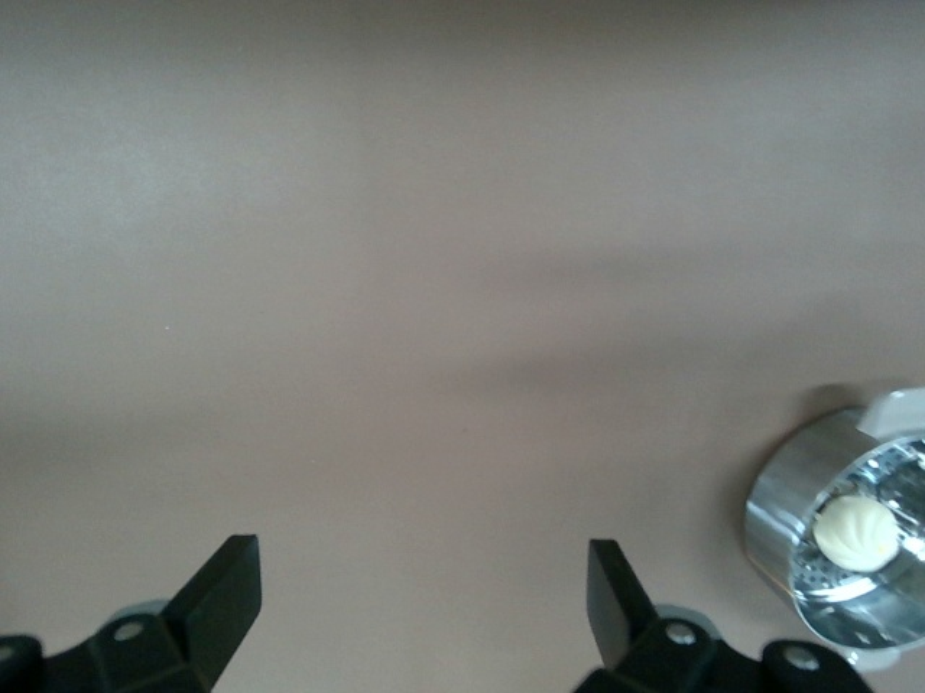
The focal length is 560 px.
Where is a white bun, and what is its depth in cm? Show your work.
Location: (853, 530)
Edges: (855, 495), (855, 571)
Size in the image = 571 - 495 = 76 px
Real size: about 7.8 cm
Distance from the camera = focal length * real size / size in the image = 560 * 7.8 / 76 = 57.5 cm
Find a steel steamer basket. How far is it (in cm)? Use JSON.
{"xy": [766, 521], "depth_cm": 55.5}
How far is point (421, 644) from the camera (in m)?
0.588
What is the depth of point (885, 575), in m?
0.629
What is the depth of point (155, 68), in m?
0.432
